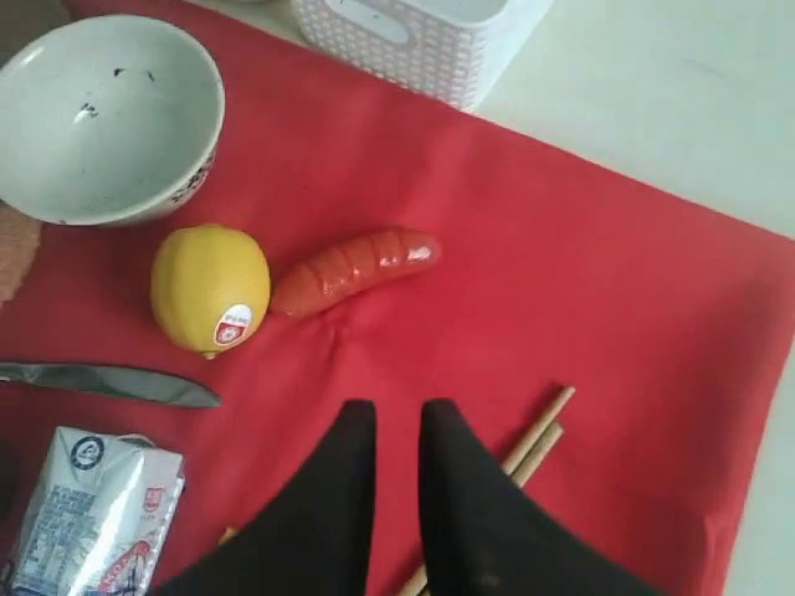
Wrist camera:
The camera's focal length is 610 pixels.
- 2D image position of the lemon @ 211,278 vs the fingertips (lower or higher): higher
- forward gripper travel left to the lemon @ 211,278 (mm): 164
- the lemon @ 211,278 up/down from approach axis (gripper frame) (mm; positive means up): -27
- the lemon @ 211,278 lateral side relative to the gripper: left
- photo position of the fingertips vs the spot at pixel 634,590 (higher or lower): higher
